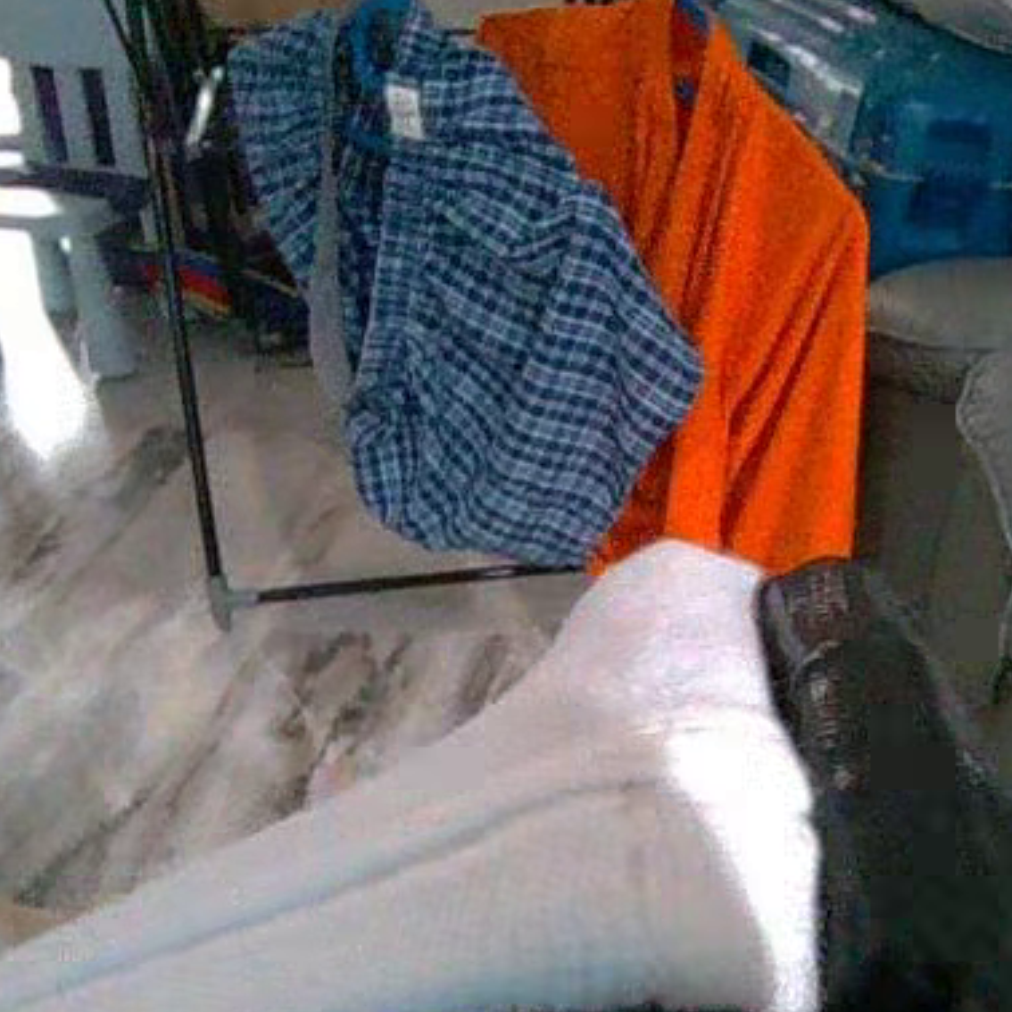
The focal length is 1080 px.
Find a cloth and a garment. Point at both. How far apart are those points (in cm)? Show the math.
Cloth: at (523, 360), depth ≈ 79.2 cm
Garment: at (742, 220), depth ≈ 78.2 cm
Difference in the image plane ≈ 18.8 cm
Depth difference = 79.2 - 78.2 = 1.0 cm
Straight-line distance = √(difference in the image plane² + depth difference²) = √(18.8² + 1.0²) = 18.8 cm
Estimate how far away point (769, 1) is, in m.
1.183
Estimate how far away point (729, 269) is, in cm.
79.0
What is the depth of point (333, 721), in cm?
117.6
